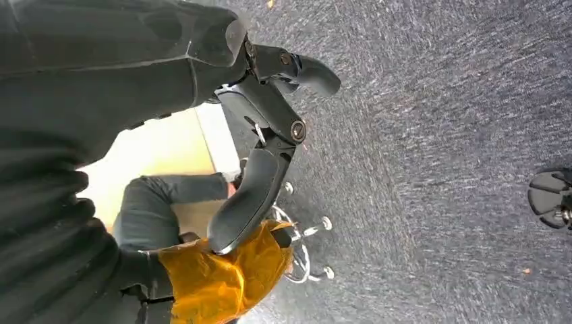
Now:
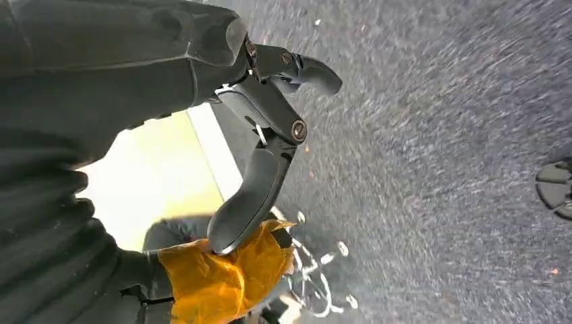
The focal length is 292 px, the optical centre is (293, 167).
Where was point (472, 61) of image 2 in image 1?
[490, 55]
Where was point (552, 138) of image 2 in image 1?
[554, 147]
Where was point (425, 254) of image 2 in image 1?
[406, 239]
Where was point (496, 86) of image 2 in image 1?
[509, 85]
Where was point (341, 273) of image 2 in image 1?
[322, 245]
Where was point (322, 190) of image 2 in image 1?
[313, 164]
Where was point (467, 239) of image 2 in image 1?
[450, 231]
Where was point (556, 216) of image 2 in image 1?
[540, 221]
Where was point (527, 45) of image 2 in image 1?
[551, 47]
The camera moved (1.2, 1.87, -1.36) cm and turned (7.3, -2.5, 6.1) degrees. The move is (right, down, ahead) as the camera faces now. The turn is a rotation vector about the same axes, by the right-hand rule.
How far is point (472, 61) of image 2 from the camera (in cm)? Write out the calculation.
In image 1: (490, 55)
Lens distortion: small
Without the rotation = (490, 55) rotated by (-7.3, 2.5, -6.1) degrees = (489, 73)
Parallax in x = 489 - 472 = 17 px
Pixels from centre = 489 - 293 = 196 px
Depth = (focal length * move right - pixels from centre * move ahead) / parallax = (292 * 1.2 - 196 * (-1.36)) / 17 = (350.4 - (-266.56)) / 17 = 616.96 / 17 = 36.3 cm
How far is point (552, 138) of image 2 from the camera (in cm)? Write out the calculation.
In image 1: (554, 147)
Lens distortion: small
Without the rotation = (554, 147) rotated by (-7.3, 2.5, -6.1) degrees = (574, 155)
Parallax in x = 574 - 552 = 22 px
Pixels from centre = 574 - 293 = 281 px
Depth = (focal length * move right - pixels from centre * move ahead) / parallax = (292 * 1.2 - 281 * (-1.36)) / 22 = (350.4 - (-382.16)) / 22 = 732.56 / 22 = 33.3 cm
